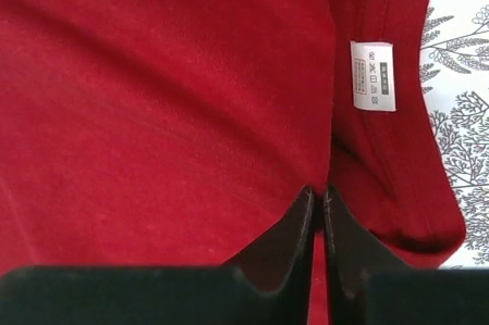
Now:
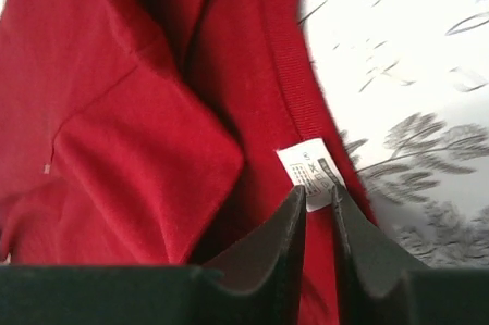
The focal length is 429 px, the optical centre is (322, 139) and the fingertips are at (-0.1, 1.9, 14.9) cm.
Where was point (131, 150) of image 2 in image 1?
[138, 9]
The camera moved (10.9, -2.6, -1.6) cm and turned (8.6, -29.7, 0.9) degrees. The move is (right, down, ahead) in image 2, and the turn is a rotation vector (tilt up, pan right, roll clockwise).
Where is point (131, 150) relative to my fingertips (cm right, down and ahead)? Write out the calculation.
Same point in image 1: (138, 9)
Lens distortion: small
With the camera's turn undone = (138, 9) rotated by (-8.6, 29.7, -0.9) degrees = (372, 86)
Disparity in x = 372 − 131 = 241 px
Pixels from centre = 372 − 322 = 50 px
Depth = (focal length × move right − pixels from centre × move ahead) / disparity = (429 × 10.9 − 50 × (-1.6)) / 241 = (4676.1 − (-80)) / 241 = 4756.1 / 241 = 19.7 cm
Right of the camera = (x − centre x) × depth / focal length = (131 − 322) × 19.7 / 429 = -8.8 cm
Down from the camera = (y − centre y) × depth / focal length = (150 − 139) × 19.7 / 429 = 0.5 cm
Offset = (right, down, depth) − fingertips = (-8.8, 0.5, 19.7) − (-0.1, 1.9, 14.9) = (-8.7, -1.4, 4.8) cm
Between the fingers? no
